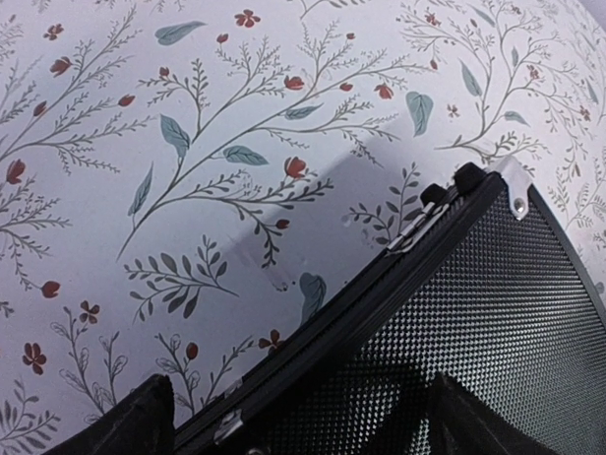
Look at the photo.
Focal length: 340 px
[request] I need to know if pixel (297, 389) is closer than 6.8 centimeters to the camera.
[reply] nope
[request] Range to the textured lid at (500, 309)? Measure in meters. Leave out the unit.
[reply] 0.106
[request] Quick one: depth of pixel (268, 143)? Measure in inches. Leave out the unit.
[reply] 6.7
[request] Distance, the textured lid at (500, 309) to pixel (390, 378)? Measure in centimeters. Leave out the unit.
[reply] 5.0
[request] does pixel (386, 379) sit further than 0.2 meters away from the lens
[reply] nope
